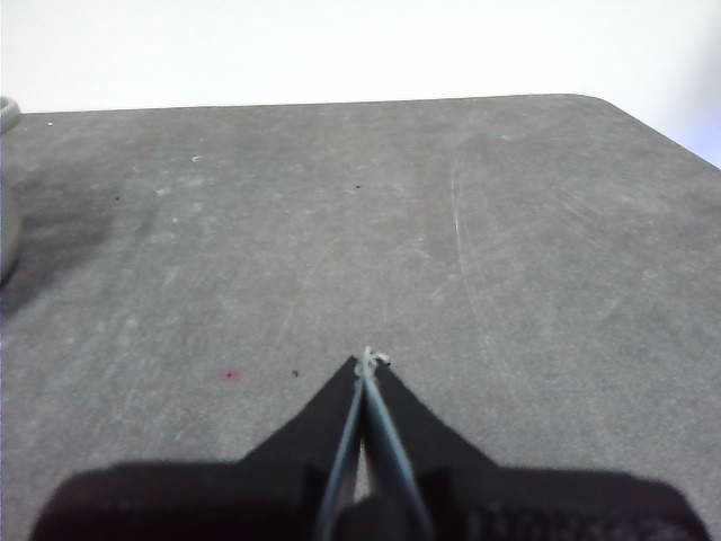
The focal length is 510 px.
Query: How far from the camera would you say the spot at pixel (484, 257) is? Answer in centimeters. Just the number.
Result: 39.1
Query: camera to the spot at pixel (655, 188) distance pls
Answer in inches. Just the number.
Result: 19.3
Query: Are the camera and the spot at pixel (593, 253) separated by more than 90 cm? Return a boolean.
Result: false
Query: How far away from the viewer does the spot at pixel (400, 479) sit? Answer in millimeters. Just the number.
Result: 83
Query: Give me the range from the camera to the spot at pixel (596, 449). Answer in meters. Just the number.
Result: 0.250
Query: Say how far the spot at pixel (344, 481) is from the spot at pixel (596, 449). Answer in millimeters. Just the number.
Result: 201
